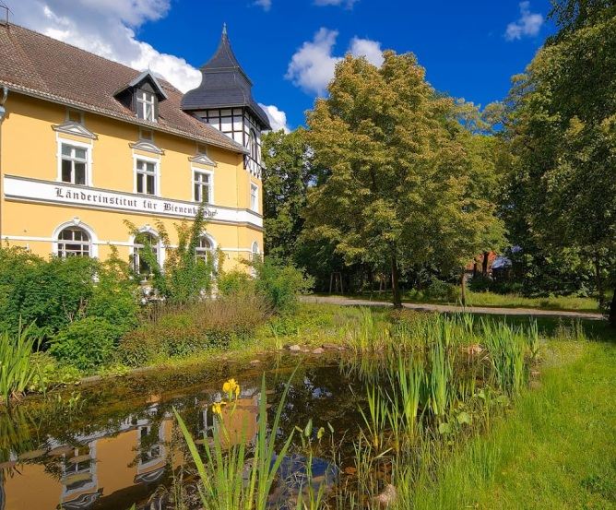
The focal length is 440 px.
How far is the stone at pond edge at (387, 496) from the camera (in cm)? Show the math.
Opposite edges: (395, 487), (378, 506)
Actual size ~ 21.1 cm
Size in pixels = sqrt((395 - 378)**2 + (506 - 487)**2) = 25 px
Distance from the camera = focal length * actual size / size in pixels = 440 * 21.1 / 25 = 371.4 cm
